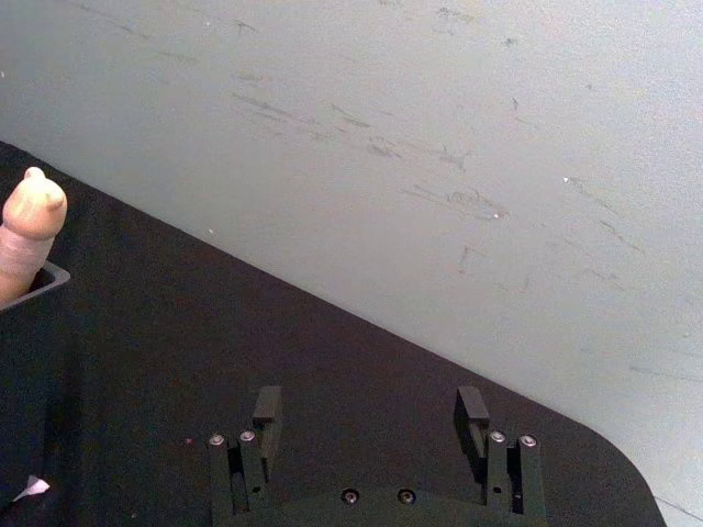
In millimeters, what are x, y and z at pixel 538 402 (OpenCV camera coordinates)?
(197, 144, 447)

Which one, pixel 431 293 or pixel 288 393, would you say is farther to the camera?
pixel 431 293

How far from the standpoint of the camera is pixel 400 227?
41.8 centimetres

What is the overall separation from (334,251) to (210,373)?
17.9cm

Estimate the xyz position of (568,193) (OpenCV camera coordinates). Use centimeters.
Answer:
(18.6, -6.0, 36.5)

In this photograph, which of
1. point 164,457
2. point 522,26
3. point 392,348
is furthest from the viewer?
point 392,348

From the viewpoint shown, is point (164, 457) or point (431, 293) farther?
point (431, 293)

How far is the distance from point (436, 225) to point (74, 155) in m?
0.416

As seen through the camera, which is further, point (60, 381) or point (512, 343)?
point (512, 343)

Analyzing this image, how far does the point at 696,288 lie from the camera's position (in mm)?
365

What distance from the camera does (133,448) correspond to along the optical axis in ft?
0.859

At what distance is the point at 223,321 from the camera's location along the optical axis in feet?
1.220

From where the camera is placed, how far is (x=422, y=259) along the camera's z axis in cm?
42.3

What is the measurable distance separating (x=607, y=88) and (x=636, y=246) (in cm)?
13.4

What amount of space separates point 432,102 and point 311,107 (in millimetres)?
110

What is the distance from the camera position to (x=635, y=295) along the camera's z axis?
0.381 m

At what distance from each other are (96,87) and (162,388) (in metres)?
0.343

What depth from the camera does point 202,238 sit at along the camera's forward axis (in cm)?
48.5

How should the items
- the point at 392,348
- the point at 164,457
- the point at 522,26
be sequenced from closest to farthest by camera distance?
the point at 164,457
the point at 522,26
the point at 392,348

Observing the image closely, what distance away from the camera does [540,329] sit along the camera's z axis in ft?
1.367

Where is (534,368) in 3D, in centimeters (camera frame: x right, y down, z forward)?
(18.6, 10.5, 43.3)

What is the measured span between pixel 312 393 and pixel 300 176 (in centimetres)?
20.8

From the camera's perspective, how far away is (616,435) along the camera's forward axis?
1.438 ft
